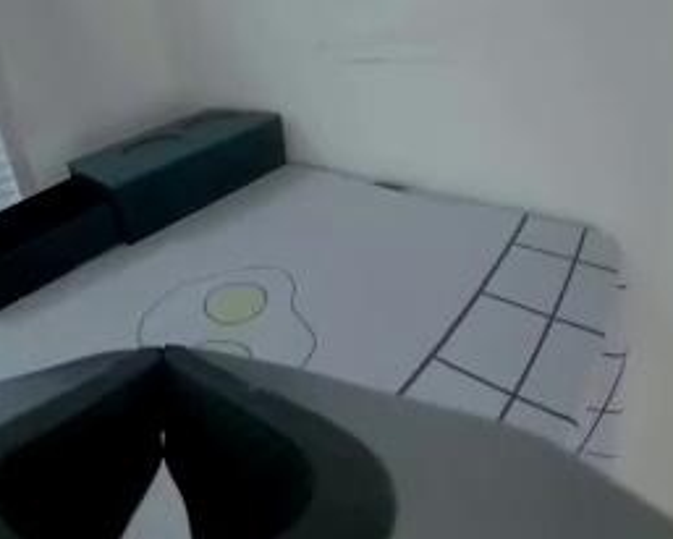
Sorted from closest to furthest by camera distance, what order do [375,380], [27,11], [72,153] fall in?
[375,380] → [27,11] → [72,153]

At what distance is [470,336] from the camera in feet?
0.81

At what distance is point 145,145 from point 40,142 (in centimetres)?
17.4

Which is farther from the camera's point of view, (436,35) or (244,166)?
(244,166)

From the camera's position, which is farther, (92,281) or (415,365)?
(92,281)

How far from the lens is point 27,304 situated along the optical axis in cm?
27.0

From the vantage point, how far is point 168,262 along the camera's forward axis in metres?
0.32

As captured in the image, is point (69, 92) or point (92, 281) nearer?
point (92, 281)

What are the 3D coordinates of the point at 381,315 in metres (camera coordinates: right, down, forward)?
(0.028, 0.028, 0.266)

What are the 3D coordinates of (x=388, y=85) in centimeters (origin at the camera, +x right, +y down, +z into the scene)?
(5.6, -16.3, 35.3)

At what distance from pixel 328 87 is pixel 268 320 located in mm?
253

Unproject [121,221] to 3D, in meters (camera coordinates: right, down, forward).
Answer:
(-0.193, -0.038, 0.326)

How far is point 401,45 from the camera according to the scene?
1.062ft

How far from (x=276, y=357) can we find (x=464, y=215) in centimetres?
19.9

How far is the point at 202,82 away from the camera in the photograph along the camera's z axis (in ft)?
1.61

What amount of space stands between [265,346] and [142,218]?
18.9 cm

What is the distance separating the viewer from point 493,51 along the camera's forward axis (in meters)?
0.29

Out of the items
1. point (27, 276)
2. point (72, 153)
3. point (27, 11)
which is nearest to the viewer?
point (27, 276)

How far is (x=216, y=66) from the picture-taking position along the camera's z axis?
457mm

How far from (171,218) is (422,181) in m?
0.24

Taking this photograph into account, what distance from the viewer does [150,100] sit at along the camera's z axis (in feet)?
1.67

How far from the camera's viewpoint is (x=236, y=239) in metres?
0.34
